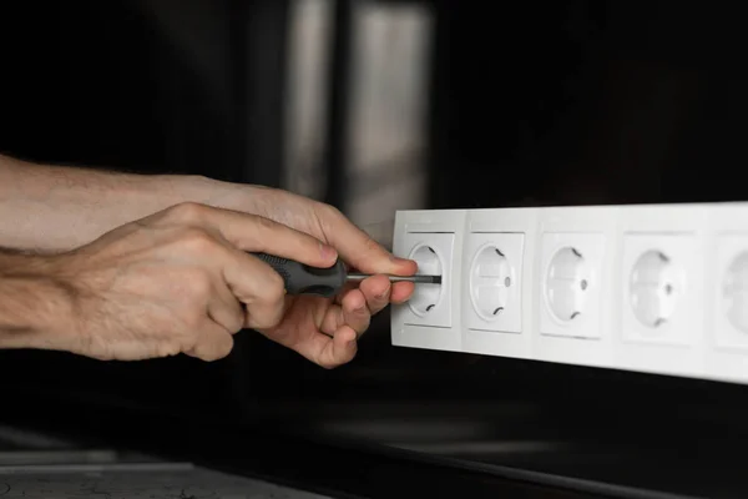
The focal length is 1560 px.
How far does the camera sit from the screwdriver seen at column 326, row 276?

Close to 85.8 centimeters.

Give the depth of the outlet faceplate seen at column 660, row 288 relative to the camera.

Maybe 80.3 centimeters.

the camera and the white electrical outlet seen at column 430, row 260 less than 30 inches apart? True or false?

false

